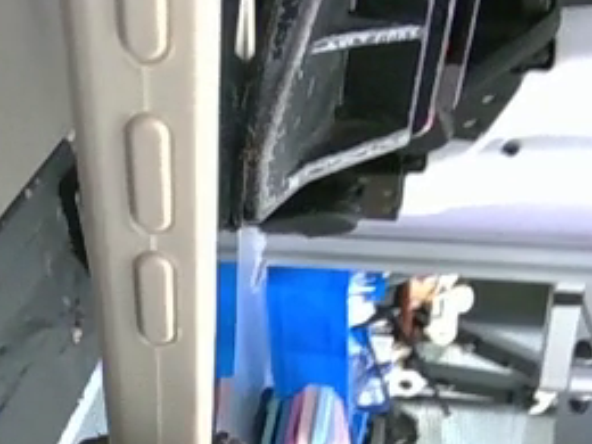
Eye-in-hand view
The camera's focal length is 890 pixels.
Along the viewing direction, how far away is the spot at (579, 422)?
112.1 centimeters
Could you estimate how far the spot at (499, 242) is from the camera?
82.4 centimeters
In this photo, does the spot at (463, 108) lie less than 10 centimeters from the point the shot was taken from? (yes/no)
no
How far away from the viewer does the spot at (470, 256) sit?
83.2 centimeters
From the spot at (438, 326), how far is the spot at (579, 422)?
39.6 centimeters
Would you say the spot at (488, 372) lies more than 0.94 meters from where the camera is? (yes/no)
yes
